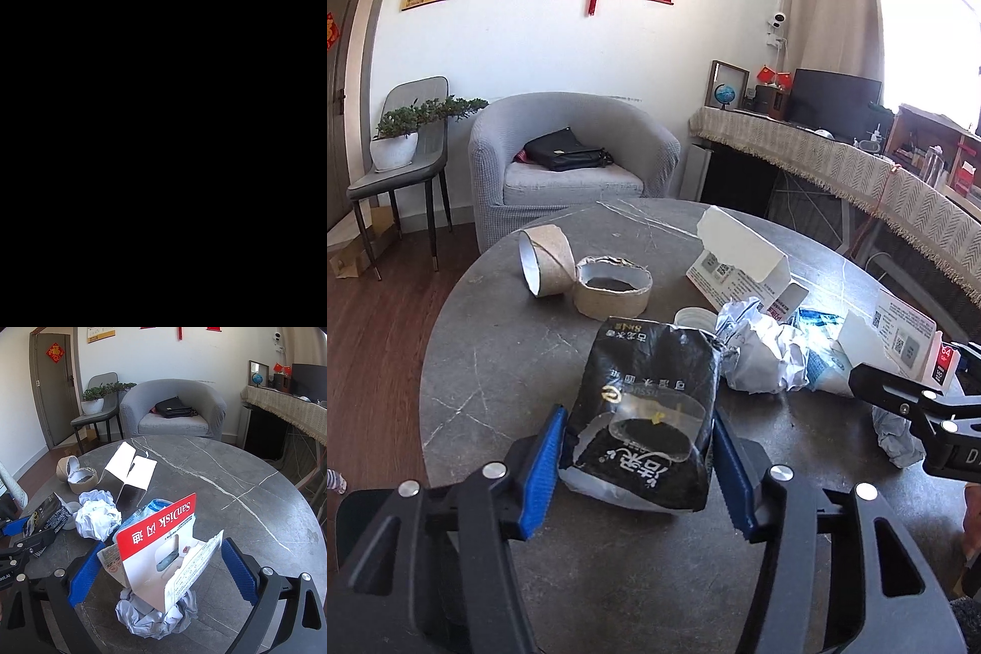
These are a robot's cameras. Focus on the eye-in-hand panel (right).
Input: Can you estimate how far the round grey table at pixel <498, 353> is from the black tissue pack at pixel <649, 402>? No need to be exact.
Output: ~4 inches
Input: Can you estimate how far pixel <595, 421> is from pixel <476, 358>? No need to be exact.
Output: ~3 inches
Input: Can you estimate how far pixel <401, 202> is from pixel <654, 577>? No need to be exact.
Output: ~70 inches
Input: Can you estimate how far pixel <548, 408> is from pixel <773, 93>? No need to be exact.
Output: ~73 inches
Input: Estimate the camera's range to the black tissue pack at pixel <649, 402>. No need to be exact.
Output: That's 4 inches.
Input: What's the distance to the round grey table at pixel <498, 353> from the camera position? No need to be exact.
Output: Maybe 6 inches.
Input: Work out how far pixel <595, 421> is from the camera's viewpoint. No need to be exact.
Output: About 4 inches.
